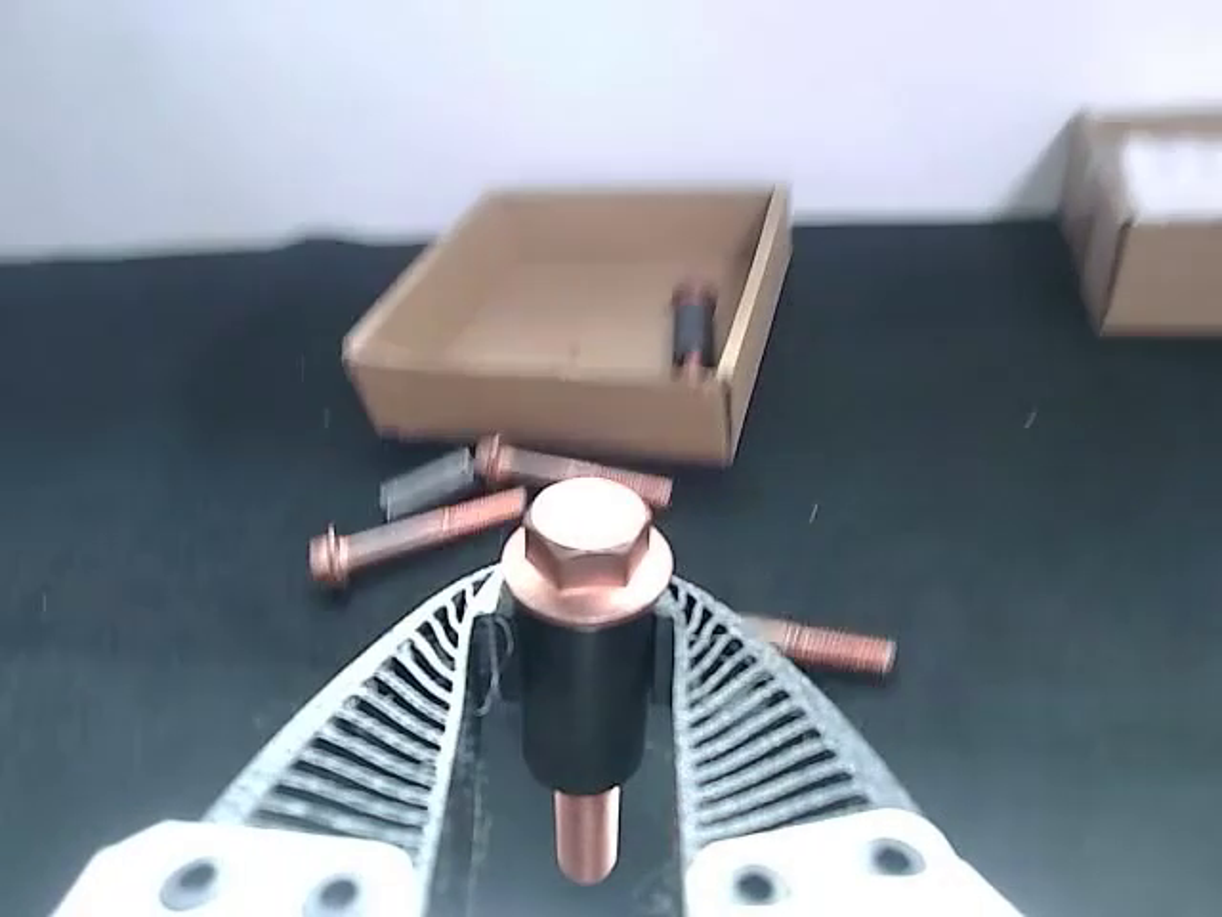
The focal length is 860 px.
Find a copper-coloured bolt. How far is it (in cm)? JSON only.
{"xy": [337, 554], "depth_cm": 29.0}
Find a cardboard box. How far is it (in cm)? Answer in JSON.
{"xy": [524, 329], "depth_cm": 40.0}
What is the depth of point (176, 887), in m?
0.072
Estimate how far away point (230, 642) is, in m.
0.286
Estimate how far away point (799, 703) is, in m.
0.098
